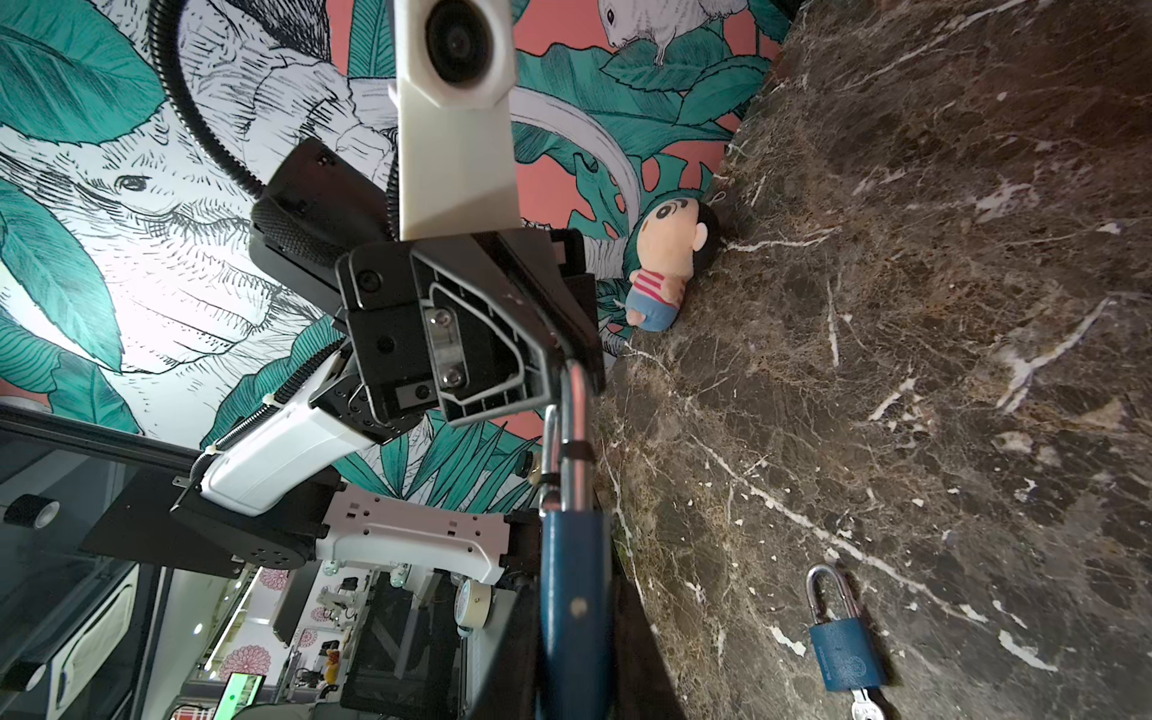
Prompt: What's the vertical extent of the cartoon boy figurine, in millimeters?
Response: I'd say 90 millimeters.

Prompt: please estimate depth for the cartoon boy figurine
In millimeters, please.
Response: The depth is 519 millimeters.

